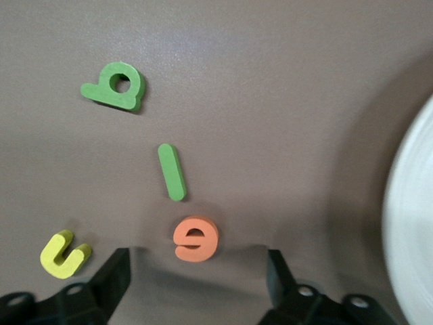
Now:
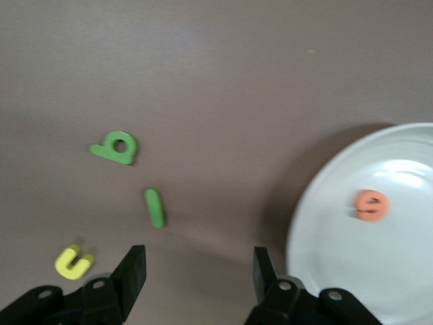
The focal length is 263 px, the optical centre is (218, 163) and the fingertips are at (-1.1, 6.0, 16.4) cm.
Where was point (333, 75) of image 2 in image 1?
out of view
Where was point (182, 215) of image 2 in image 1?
[211, 186]
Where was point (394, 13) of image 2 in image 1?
out of view
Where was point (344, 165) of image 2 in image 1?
out of view
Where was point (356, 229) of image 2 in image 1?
out of view
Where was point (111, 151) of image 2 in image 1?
[109, 91]
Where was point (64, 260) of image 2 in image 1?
[52, 252]
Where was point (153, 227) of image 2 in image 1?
[171, 201]
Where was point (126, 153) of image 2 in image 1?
[131, 93]
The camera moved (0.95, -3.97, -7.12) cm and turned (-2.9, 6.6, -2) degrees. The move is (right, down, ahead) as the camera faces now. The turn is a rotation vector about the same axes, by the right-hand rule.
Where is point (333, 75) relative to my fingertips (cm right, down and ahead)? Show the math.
In image 1: out of view, so can't triangulate
Estimated depth ~ 20.9 cm
Right of the camera ~ 9.3 cm
Down from the camera ~ -7.1 cm
Offset = (right, down, depth) - fingertips = (9.3, -7.1, 20.9) - (-1.1, 6.0, 16.4) = (10.4, -13.1, 4.5) cm
Is that point where the fingertips would close? no
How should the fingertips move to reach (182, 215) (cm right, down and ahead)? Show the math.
In image 1: (211, 186)
Lens distortion: small
With the camera's turn undone = (211, 186) rotated by (2.9, -6.6, 2) degrees = (180, 172)
Parallax in y = 172 - 215 = -43 px
Pixels from centre = 172 - 163 = 9 px
Depth = (focal length * move down - pixels from centre * move ahead) / parallax = (263 * (-3.97) - 9 * (-7.12)) / (-43) = (-1044.11 - (-64.08)) / (-43) = -980.03 / (-43) = 22.8 cm
Right of the camera = (x - centre x) * depth / focal length = (182 - 218) * 22.8 / 263 = -3.1 cm
Down from the camera = (y - centre y) * depth / focal length = (215 - 163) * 22.8 / 263 = 4.5 cm
Offset = (right, down, depth) - fingertips = (-3.1, 4.5, 22.8) - (-1.1, 6.0, 16.4) = (-2.0, -1.5, 6.4) cm
Is that point where the fingertips would close? no
